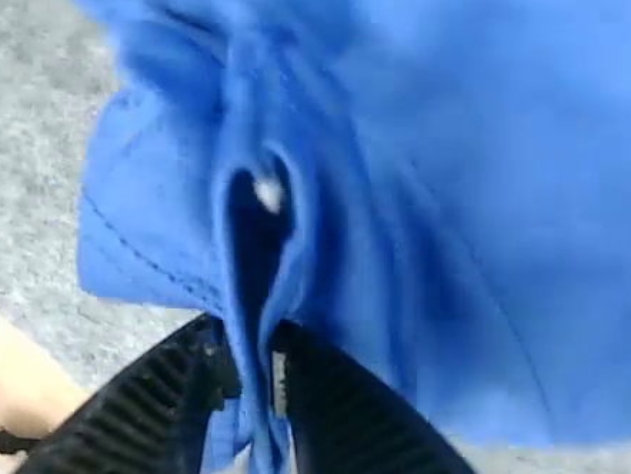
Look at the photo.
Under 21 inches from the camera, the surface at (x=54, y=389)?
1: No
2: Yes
2
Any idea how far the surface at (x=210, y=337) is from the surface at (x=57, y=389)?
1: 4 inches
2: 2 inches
1
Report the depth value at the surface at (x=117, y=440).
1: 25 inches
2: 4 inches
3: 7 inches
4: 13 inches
2
